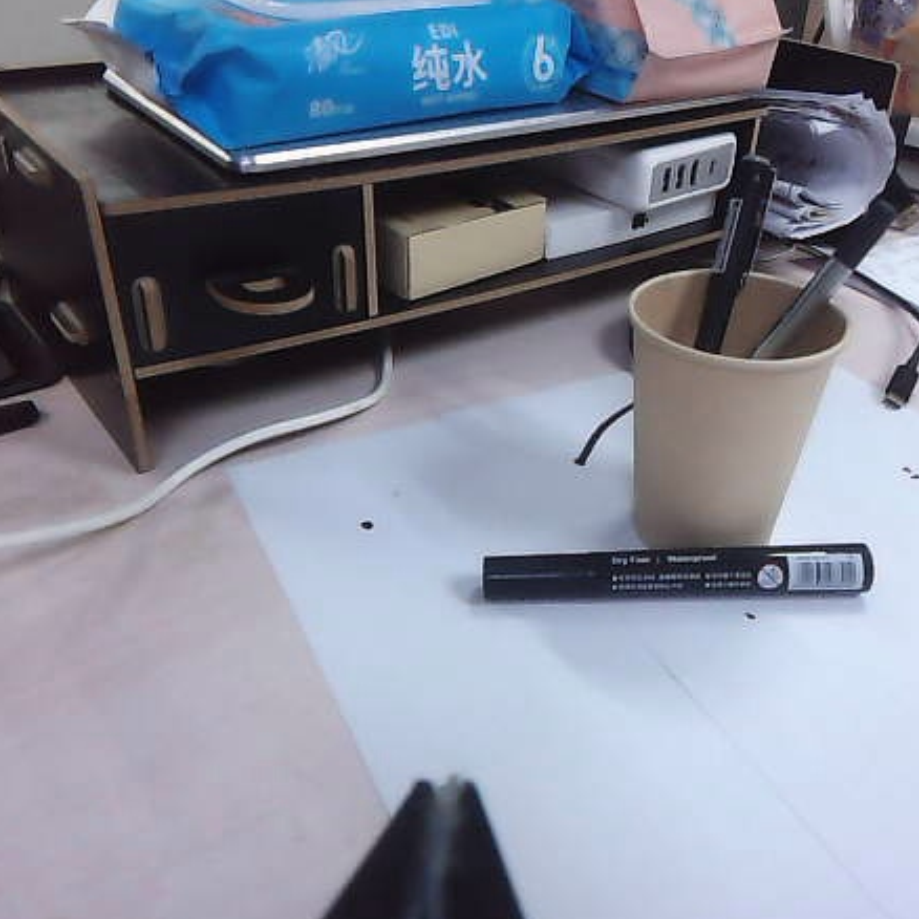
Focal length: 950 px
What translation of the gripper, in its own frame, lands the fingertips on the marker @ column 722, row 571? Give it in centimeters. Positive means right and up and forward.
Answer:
(7.0, -12.3, 20.2)
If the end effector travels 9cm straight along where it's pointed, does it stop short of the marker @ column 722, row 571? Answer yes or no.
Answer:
Yes.
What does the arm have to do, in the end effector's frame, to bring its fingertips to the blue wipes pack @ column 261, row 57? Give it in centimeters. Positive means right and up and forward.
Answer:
(-9.7, 3.0, 30.8)
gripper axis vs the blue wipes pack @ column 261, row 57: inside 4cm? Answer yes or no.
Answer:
No.
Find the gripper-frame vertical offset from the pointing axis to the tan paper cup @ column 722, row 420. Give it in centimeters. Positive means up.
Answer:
-6.8
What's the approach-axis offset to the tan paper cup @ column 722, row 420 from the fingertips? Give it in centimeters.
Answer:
21.0
